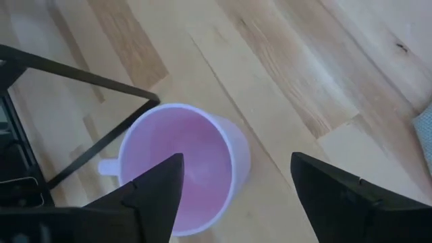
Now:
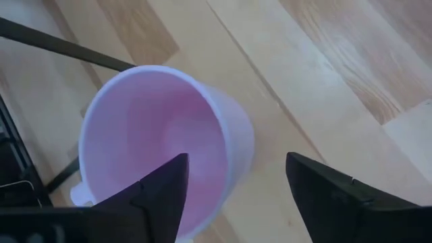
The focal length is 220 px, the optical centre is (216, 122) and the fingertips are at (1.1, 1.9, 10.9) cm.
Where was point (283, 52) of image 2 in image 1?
[247, 80]
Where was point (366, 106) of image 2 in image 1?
[305, 124]
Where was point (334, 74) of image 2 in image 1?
[283, 99]
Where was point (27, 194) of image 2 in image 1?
[31, 189]
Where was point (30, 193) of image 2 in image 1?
[34, 188]
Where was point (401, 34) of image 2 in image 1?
[328, 71]
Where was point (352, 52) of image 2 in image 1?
[296, 83]
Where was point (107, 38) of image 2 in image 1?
[111, 61]
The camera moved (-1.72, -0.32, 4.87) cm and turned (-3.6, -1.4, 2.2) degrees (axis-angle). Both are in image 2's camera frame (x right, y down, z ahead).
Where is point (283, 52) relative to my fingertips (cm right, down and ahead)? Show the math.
Match in image 1: (247, 80)
Lens distortion: small
Without the rotation = (247, 80) rotated by (3.6, 1.4, -2.2) degrees = (251, 64)
Shift in x = 251 - 283 = -32 px
Pixels from centre = 251 - 216 = 35 px
Depth = (focal length * move right - pixels from centre * move ahead) / shift = (220 * (-1.72) - 35 * 4.87) / (-32) = (-378.4 - 170.45) / (-32) = -548.85 / (-32) = 17.2 cm
Right of the camera = (x - centre x) * depth / focal length = (283 - 216) * 17.2 / 220 = 5.2 cm
Down from the camera = (y - centre y) * depth / focal length = (52 - 122) * 17.2 / 220 = -5.5 cm
From the fingertips = (right, down, depth) - fingertips = (5.2, -5.5, 17.2) - (1.1, 1.9, 10.9) = (4.1, -7.4, 6.3) cm
Is that point where the fingertips would close? no
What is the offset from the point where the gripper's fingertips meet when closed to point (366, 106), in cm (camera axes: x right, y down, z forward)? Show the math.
Match in image 1: (305, 124)
Lens distortion: small
Without the rotation = (305, 124) rotated by (3.6, 1.4, -2.2) degrees = (311, 107)
Shift in x = 311 - 366 = -55 px
Pixels from centre = 311 - 216 = 95 px
Depth = (focal length * move right - pixels from centre * move ahead) / shift = (220 * (-1.72) - 95 * 4.87) / (-55) = (-378.4 - 462.65) / (-55) = -841.05 / (-55) = 15.3 cm
Right of the camera = (x - centre x) * depth / focal length = (366 - 216) * 15.3 / 220 = 10.4 cm
Down from the camera = (y - centre y) * depth / focal length = (106 - 122) * 15.3 / 220 = -1.1 cm
From the fingertips = (right, down, depth) - fingertips = (10.4, -1.1, 15.3) - (1.1, 1.9, 10.9) = (9.3, -3.0, 4.4) cm
Is that point where the fingertips would close? no
